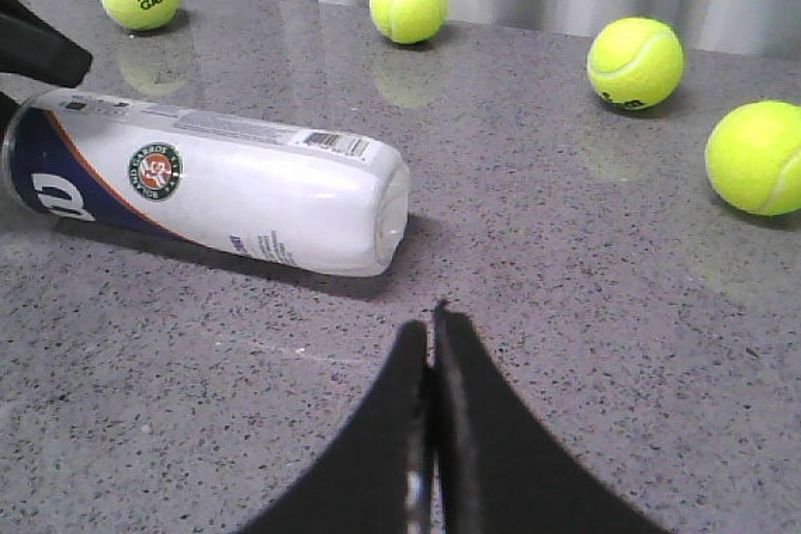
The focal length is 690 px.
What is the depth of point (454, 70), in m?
0.583
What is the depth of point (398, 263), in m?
0.380
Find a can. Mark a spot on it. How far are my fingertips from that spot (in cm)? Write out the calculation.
Where the fingertips would meet: at (440, 370), depth: about 11.7 cm
Can: at (312, 200), depth: about 33.1 cm
Forward = object depth - fingertip depth = 33.1 - 11.7 = 21.4 cm
Right of the fingertips: about -5.6 cm
Down from the fingertips: about -2.3 cm
Straight-line distance = sqrt(forward^2 + right^2 + down^2) = sqrt(21.4^2 + (-5.6)^2 + (-2.3)^2) = 22.2 cm
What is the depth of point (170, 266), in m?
0.376
